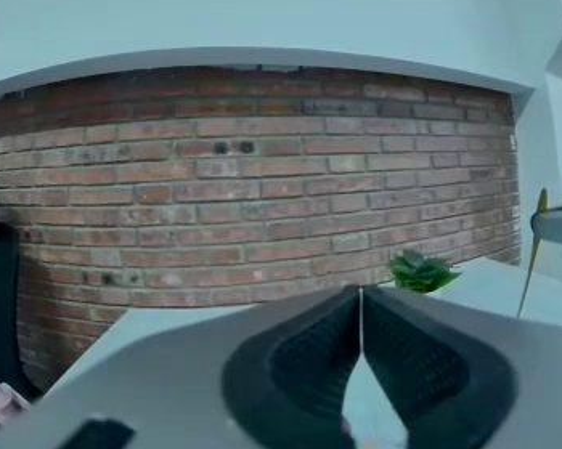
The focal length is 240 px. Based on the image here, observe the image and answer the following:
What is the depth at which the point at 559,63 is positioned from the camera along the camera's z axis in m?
0.368

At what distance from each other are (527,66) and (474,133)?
15.27 inches

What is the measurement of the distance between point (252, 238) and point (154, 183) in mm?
306

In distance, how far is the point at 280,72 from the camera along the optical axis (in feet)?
2.035

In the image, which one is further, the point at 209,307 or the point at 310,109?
the point at 209,307

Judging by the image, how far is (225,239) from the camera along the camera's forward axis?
2.286 ft

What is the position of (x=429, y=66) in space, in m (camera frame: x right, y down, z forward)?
(0.399, -0.444, 0.495)

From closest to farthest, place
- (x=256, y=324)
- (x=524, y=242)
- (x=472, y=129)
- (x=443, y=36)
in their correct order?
(x=256, y=324) < (x=443, y=36) < (x=472, y=129) < (x=524, y=242)

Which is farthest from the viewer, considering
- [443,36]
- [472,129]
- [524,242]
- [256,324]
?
[524,242]

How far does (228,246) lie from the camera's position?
69.9 cm

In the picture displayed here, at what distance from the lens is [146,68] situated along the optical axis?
1.885 ft

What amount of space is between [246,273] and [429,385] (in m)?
0.666

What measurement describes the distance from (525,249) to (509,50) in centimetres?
84.2

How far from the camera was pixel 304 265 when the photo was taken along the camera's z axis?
0.708 metres

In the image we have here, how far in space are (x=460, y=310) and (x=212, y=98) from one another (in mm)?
724

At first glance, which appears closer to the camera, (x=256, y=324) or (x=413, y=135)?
(x=256, y=324)

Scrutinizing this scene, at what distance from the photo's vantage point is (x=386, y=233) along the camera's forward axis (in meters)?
0.697

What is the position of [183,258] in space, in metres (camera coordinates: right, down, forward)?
(-0.268, 0.099, 0.705)

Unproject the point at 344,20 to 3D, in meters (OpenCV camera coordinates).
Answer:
(0.129, -0.521, 0.468)

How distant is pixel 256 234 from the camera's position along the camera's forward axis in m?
0.695

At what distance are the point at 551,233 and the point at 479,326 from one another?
0.166 metres

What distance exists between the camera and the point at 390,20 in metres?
0.463

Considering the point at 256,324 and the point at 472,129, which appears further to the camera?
the point at 472,129
